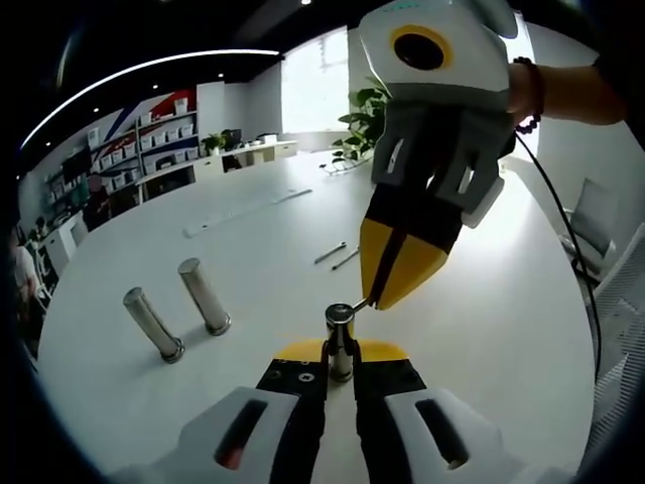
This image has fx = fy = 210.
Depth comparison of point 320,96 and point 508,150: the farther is point 320,96.
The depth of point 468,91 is 6.8 centimetres.
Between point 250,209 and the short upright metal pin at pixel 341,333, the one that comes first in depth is the short upright metal pin at pixel 341,333.
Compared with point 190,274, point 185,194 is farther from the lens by 47.1 centimetres.
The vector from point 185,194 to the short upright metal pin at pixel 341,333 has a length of 75.6 centimetres.
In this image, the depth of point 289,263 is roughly 24.2 centimetres.
